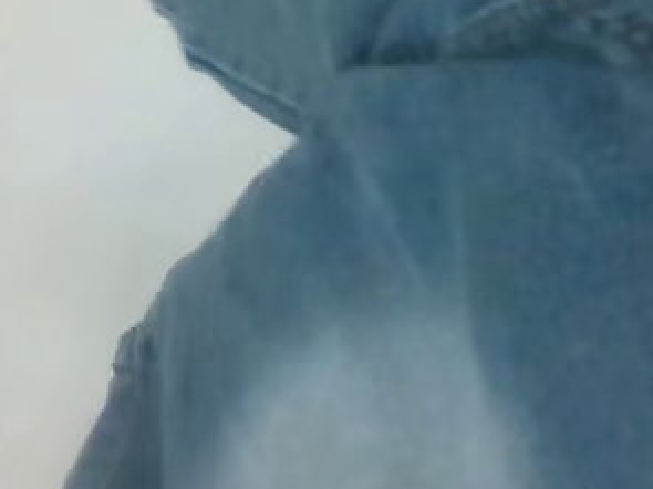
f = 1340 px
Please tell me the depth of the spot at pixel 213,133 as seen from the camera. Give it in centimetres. Depth: 55.4 centimetres.
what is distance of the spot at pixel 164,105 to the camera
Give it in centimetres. Depth: 60.6 centimetres.
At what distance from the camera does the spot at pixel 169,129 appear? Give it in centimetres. Its depth is about 60.5 centimetres.
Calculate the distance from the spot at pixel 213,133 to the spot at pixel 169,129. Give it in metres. ~0.057 metres
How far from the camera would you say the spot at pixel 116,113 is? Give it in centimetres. About 67.5 centimetres.
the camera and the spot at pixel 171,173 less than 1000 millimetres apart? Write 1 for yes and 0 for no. 1
